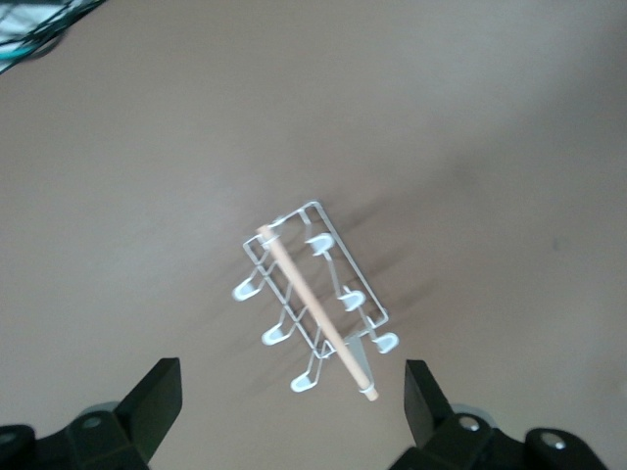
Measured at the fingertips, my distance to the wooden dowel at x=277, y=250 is 27.1 centimetres.
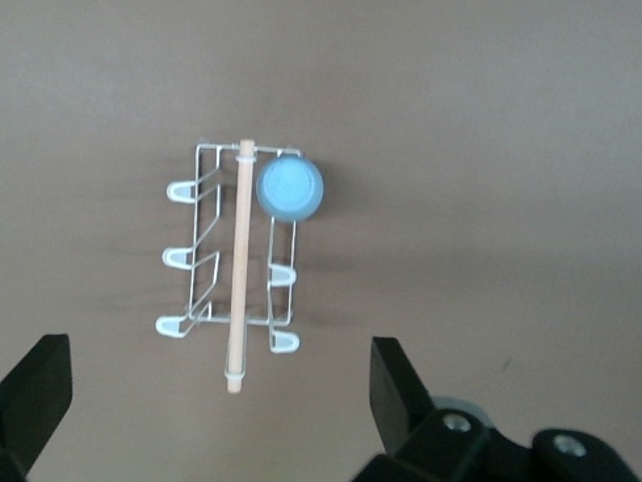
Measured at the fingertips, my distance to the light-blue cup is 34.4 centimetres.
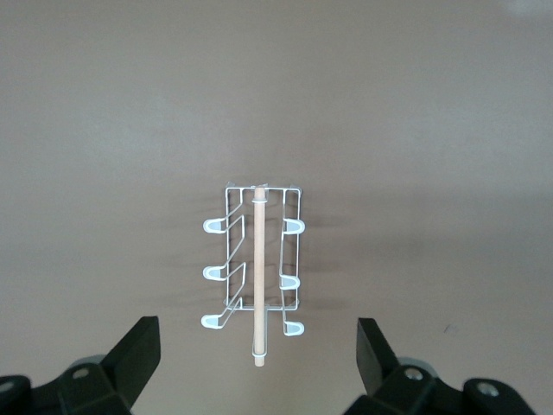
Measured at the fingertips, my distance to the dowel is 27.7 centimetres.
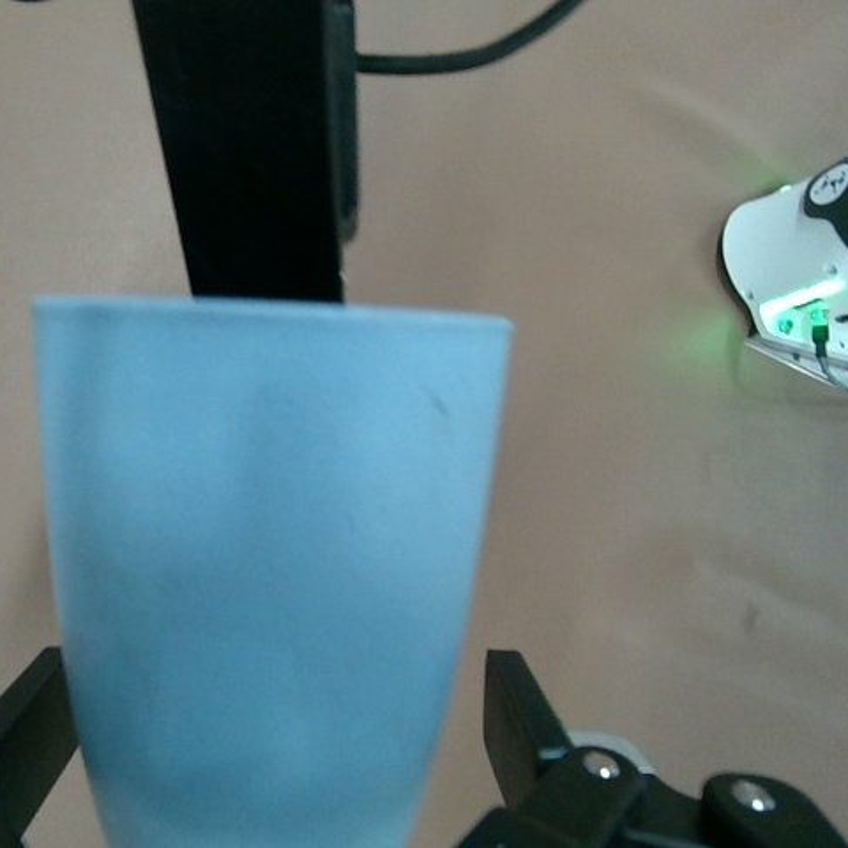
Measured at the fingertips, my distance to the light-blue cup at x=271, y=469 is 7.9 centimetres.
